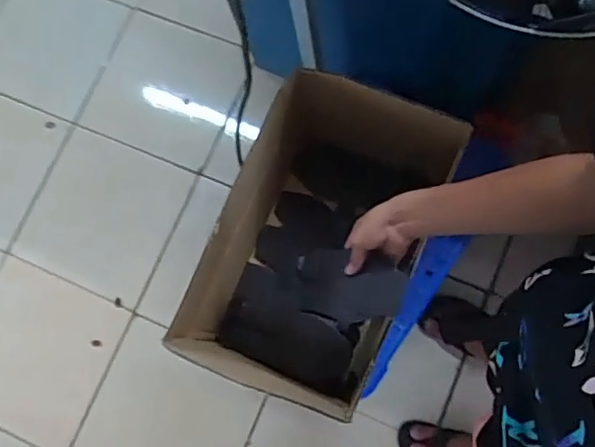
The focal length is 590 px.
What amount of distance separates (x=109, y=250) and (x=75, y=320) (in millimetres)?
197

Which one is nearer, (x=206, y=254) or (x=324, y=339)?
(x=206, y=254)

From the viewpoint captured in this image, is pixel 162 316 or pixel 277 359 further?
pixel 162 316

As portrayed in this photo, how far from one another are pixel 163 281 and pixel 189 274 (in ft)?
0.23

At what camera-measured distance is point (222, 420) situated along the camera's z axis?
4.621 feet

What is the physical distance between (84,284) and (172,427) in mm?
427

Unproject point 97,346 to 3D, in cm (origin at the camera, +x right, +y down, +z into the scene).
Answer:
(-50.4, 31.0, 147.5)

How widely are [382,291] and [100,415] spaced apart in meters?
0.98

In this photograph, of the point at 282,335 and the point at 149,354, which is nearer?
the point at 282,335

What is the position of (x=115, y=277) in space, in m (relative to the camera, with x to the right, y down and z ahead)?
(-0.467, 0.138, 1.500)

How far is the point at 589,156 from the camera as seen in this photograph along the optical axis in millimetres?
555

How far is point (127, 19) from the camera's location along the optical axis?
5.781 ft

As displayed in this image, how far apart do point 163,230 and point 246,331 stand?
1.764 ft

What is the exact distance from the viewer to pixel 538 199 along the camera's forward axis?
0.61 metres

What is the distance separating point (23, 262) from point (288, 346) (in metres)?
0.84

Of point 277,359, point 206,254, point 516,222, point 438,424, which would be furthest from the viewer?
point 438,424

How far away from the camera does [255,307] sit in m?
1.07

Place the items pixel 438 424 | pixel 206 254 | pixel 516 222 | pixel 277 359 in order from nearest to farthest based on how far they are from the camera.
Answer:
1. pixel 516 222
2. pixel 206 254
3. pixel 277 359
4. pixel 438 424

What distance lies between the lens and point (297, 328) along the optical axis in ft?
3.48

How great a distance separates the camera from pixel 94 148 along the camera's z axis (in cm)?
154.4

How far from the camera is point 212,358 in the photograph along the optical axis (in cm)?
86.2

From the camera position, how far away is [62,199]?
4.918 ft

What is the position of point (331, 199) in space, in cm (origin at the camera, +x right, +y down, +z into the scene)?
(6.5, -4.6, 111.6)
